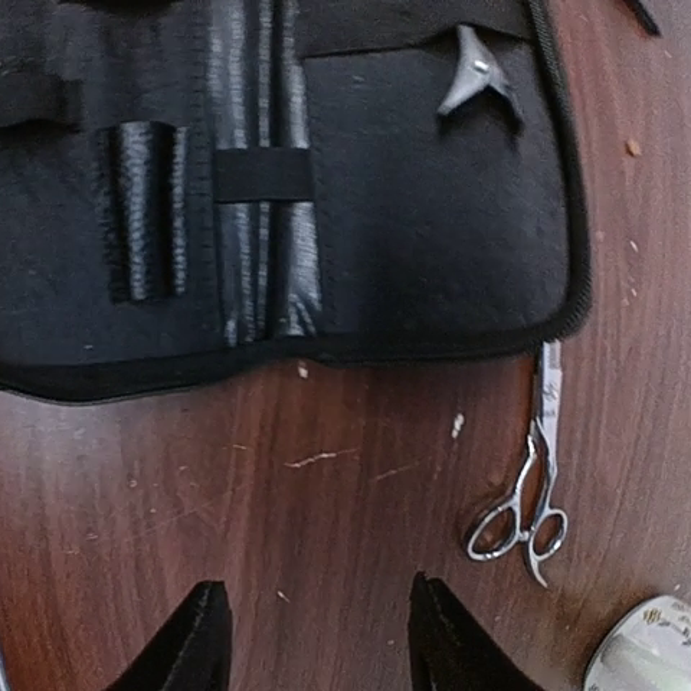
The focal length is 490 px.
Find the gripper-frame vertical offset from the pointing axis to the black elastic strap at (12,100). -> up 10.7 centimetres
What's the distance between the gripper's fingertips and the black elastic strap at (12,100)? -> 15.7 centimetres
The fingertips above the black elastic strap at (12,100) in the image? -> no
